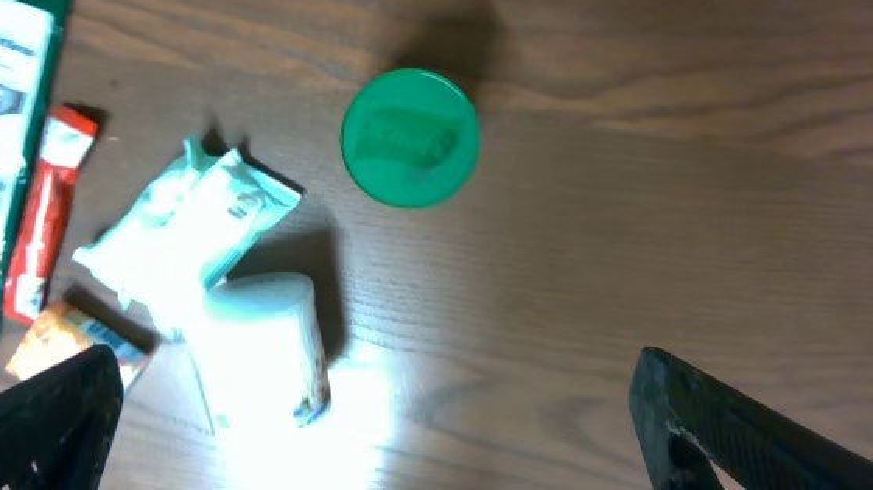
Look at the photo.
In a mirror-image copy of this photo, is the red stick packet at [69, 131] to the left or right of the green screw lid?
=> right
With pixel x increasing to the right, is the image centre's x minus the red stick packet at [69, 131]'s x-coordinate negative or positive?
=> positive
